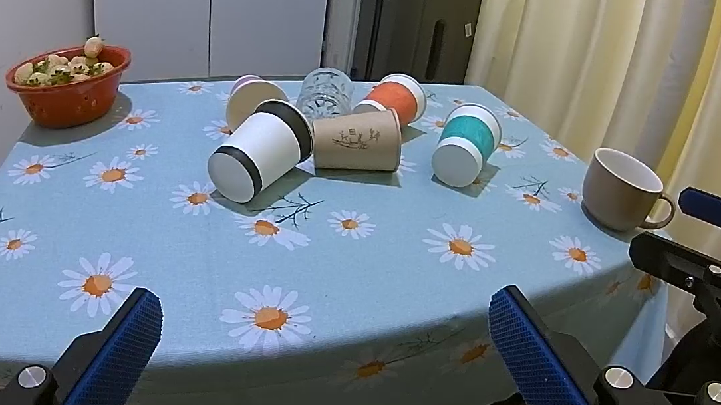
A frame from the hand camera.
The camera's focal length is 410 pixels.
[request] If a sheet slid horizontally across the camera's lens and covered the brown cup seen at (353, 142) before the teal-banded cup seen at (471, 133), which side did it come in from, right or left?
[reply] left
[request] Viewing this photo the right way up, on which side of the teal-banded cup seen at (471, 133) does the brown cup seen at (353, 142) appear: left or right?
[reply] left
